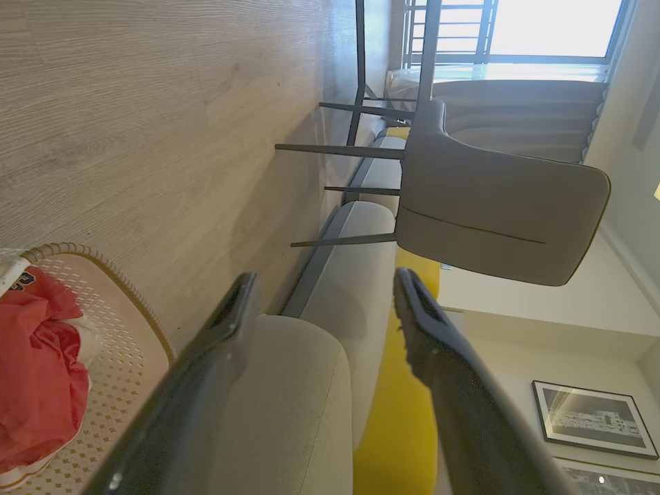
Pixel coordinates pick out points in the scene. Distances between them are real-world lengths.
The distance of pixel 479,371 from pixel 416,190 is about 1.03 m.
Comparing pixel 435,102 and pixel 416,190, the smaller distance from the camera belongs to pixel 416,190.
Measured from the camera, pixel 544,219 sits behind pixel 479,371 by 0.84 m.
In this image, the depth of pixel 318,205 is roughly 1.61 m.
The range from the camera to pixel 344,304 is 1.22 m.
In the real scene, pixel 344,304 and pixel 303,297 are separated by 0.16 m, point to point.
